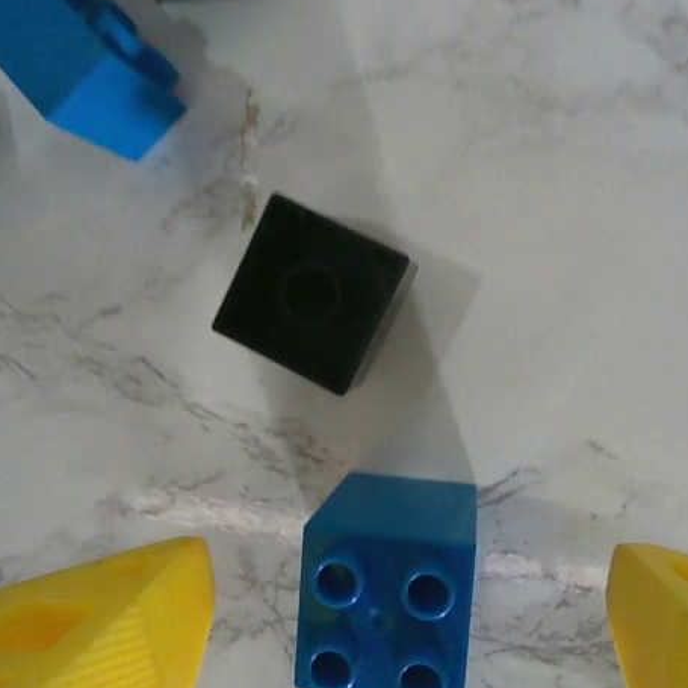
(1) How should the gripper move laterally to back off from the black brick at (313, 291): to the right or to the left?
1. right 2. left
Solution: 1
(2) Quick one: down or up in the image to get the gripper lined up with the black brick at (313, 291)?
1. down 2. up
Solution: 2
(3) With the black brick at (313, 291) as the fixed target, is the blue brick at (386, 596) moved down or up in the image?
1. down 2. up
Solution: 2
